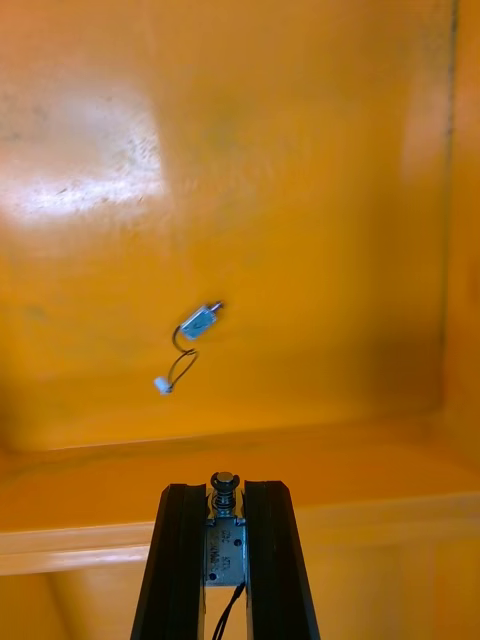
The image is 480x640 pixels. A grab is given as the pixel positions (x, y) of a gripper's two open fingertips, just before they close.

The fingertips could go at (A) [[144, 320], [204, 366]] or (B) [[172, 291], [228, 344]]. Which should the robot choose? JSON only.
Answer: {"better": "B", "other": "misses"}

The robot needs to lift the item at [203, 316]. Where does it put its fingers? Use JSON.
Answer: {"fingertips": [[183, 298], [220, 336]]}

